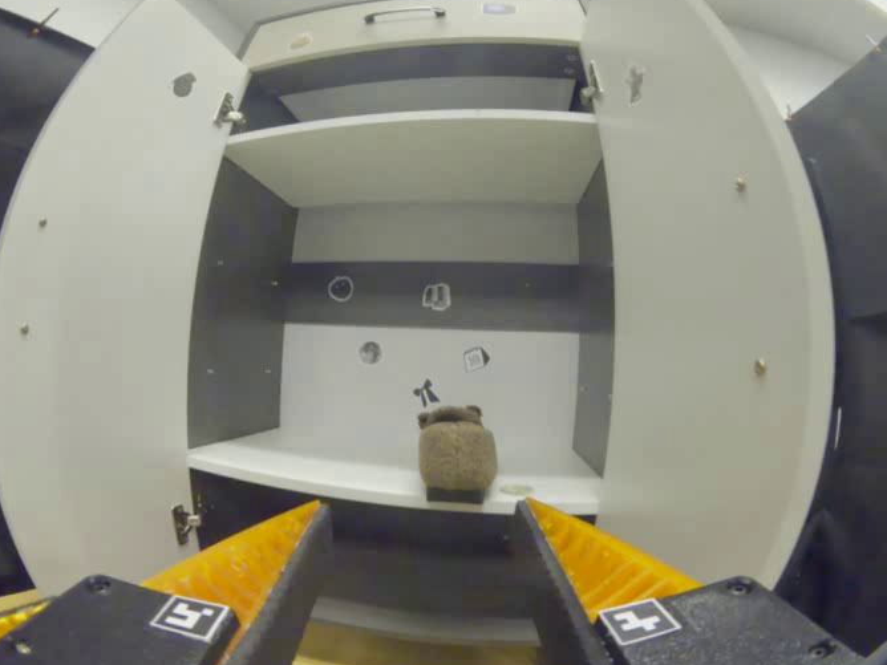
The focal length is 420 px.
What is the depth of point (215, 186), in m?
0.467
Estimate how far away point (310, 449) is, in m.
0.551
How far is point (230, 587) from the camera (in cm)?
8.4
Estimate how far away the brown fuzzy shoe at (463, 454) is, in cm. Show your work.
Physical size ≈ 6.6 cm
Edges: (418, 454), (497, 454)
Apparent size = 497 - 418 = 79 px
Depth = focal length · physical size / apparent size = 420 · 6.6 / 79 = 35.1 cm
